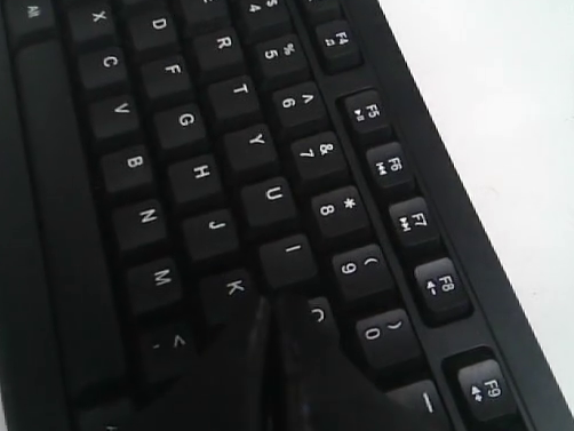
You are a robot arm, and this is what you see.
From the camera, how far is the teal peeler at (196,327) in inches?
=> not in this picture
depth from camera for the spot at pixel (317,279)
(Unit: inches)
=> 6.3 inches
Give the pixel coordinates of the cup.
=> cup not visible
